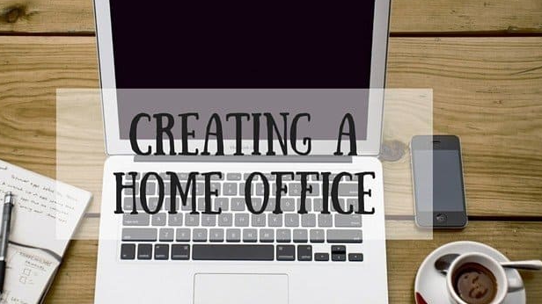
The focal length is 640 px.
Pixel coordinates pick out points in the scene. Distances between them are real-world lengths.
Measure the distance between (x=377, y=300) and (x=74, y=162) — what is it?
438 millimetres

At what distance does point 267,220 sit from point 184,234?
0.11 m

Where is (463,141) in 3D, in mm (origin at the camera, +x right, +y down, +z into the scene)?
(264, -15, 887)

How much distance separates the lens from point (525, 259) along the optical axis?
32.6 inches

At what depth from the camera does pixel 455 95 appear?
910 millimetres

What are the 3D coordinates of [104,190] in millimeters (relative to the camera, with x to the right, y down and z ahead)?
(-220, 51, 832)

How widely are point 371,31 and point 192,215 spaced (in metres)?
0.32

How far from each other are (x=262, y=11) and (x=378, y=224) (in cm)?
31

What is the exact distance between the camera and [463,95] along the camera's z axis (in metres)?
0.91

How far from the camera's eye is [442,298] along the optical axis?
78 centimetres

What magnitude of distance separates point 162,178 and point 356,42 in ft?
0.99

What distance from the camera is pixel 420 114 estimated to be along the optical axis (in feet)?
2.95

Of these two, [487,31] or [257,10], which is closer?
[257,10]

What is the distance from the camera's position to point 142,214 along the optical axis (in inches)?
32.0

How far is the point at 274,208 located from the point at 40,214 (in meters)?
0.31

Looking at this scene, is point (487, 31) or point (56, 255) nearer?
point (56, 255)

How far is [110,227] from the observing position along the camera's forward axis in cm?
81

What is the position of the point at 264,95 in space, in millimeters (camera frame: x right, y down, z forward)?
(-9, -73, 823)

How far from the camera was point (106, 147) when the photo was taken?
84cm

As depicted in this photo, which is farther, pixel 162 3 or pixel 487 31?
pixel 487 31

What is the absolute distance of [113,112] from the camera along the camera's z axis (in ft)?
2.70
